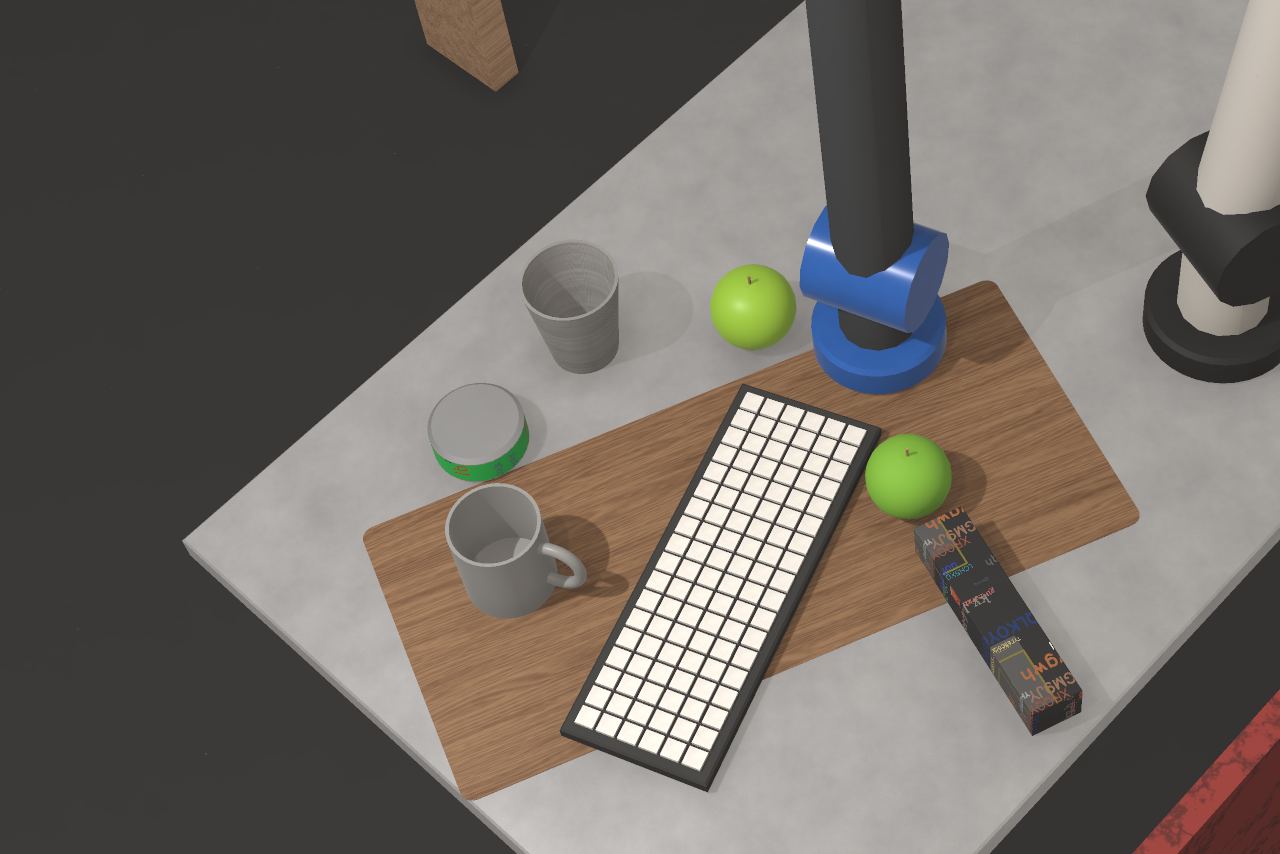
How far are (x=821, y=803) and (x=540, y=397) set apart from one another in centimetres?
46.3

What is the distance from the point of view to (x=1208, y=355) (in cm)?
194.3

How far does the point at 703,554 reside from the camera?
192.0cm

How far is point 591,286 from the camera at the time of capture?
2050mm

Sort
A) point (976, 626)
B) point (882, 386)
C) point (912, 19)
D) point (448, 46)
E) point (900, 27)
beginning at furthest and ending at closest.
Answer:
point (448, 46), point (912, 19), point (882, 386), point (976, 626), point (900, 27)

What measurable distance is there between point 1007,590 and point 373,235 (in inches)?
60.38

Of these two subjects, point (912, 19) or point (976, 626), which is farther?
point (912, 19)

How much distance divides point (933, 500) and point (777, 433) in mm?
157

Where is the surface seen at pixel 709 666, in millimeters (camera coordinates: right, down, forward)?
(56, 192, 1863)

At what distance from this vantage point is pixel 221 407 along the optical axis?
3.04 meters

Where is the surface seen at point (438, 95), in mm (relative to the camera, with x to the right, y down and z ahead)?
(-287, -472, 3297)

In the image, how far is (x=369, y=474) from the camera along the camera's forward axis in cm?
202.7

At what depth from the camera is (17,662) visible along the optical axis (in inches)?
112.96

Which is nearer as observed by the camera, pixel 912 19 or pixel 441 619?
pixel 441 619

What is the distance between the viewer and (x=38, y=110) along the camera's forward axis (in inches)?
133.06

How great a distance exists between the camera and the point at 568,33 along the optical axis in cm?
333.1

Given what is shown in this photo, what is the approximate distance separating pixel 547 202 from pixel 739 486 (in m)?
1.28
